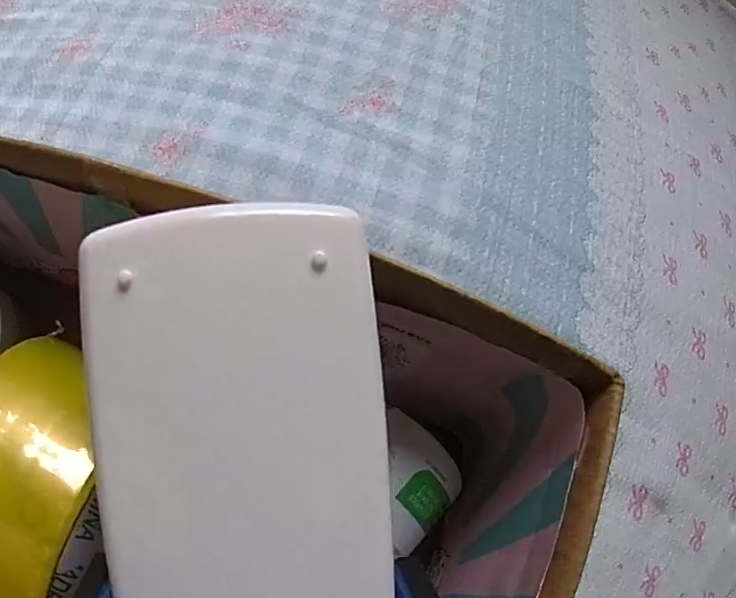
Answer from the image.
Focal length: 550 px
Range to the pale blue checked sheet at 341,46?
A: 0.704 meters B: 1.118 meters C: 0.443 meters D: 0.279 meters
D
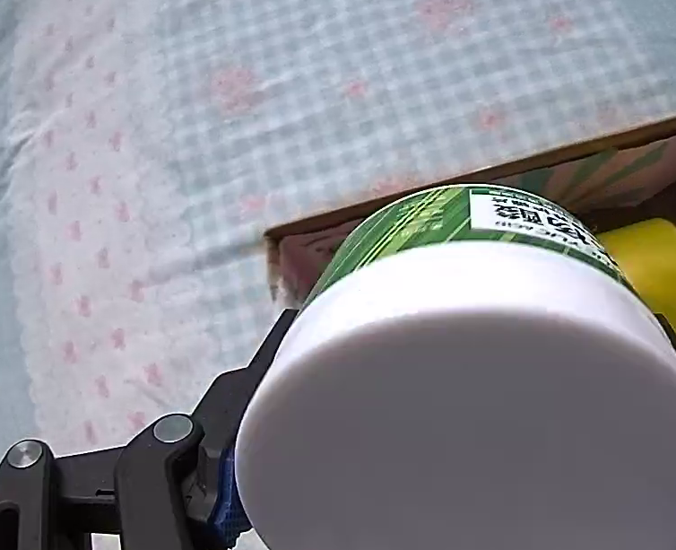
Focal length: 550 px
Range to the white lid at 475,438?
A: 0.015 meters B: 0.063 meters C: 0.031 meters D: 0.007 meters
B
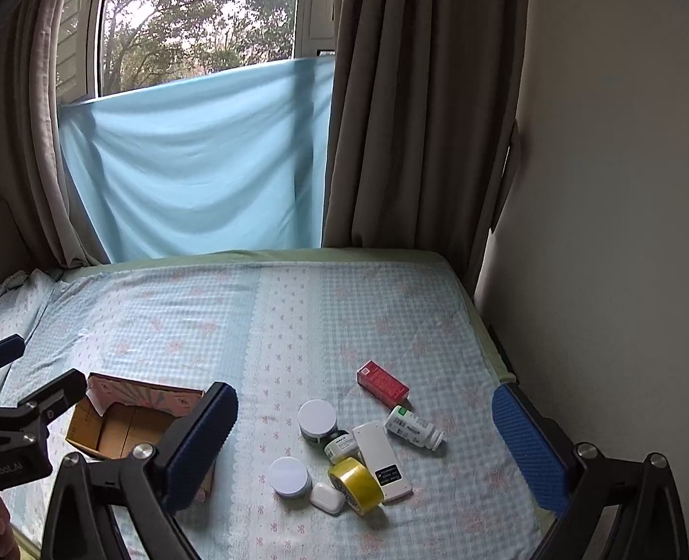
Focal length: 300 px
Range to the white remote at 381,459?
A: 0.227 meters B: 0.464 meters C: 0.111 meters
B
